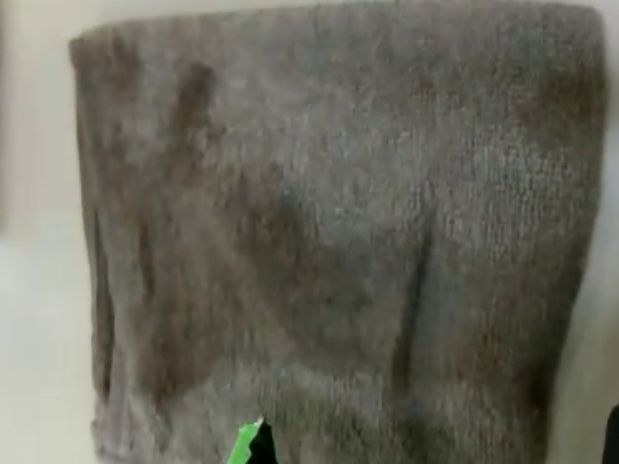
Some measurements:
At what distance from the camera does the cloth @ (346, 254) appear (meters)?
Estimated at 0.158m.
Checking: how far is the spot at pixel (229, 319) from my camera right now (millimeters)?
The depth is 175mm.
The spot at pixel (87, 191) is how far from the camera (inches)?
About 7.7in.
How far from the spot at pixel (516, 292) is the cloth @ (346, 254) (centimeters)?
That's roughly 4.5cm.
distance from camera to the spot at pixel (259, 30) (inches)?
Around 6.4in.
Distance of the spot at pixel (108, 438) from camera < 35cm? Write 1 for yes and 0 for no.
1
